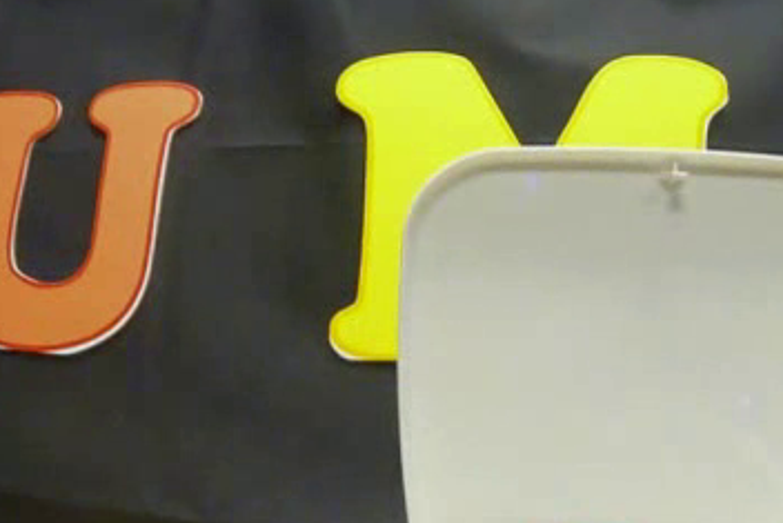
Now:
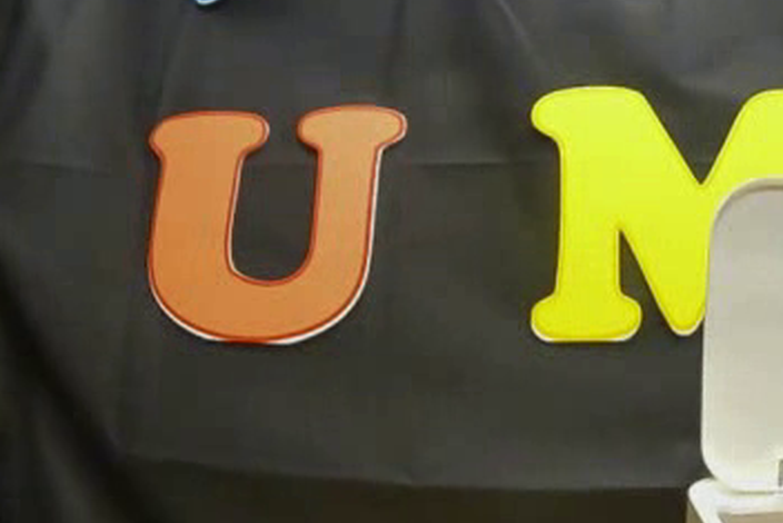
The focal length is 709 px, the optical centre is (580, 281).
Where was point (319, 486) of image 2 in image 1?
[104, 519]
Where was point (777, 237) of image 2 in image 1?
[529, 227]
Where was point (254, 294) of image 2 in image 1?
[35, 297]
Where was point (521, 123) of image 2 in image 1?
[326, 96]
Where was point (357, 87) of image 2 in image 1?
[158, 61]
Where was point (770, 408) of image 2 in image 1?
[520, 493]
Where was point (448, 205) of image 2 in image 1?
[244, 195]
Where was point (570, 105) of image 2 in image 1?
[383, 74]
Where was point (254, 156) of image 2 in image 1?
[44, 141]
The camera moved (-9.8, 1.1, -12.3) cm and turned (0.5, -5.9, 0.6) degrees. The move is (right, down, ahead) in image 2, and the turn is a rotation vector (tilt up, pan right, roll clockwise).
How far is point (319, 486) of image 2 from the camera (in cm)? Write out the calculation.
In image 1: (104, 519)
Lens distortion: too large to triangulate
Estimated depth ≈ 63.5 cm
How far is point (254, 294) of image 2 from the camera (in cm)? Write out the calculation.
In image 1: (35, 297)
Lens distortion: too large to triangulate
Estimated depth ≈ 65.6 cm
